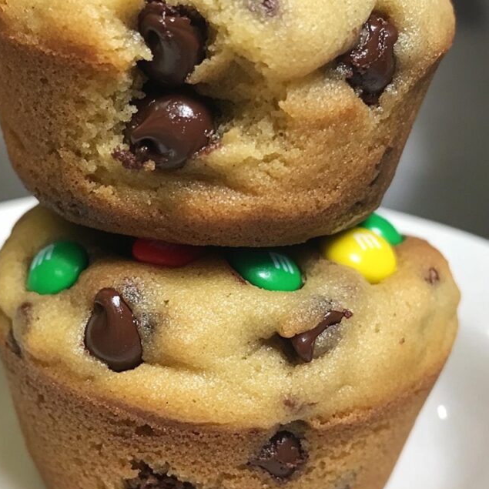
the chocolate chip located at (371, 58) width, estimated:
0.8 centimetres.
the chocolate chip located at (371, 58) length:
1.2 centimetres.
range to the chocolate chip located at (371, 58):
19.6 centimetres.
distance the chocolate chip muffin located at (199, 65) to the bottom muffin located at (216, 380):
4.7 centimetres.
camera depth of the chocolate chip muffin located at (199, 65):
18.9 centimetres.
